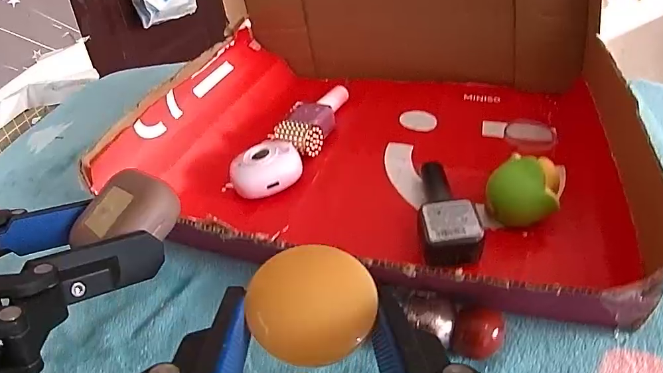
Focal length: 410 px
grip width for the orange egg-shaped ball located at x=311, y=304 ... 4 cm
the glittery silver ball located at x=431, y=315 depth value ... 17 cm
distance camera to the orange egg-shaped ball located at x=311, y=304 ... 11 cm
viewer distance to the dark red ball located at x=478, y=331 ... 16 cm
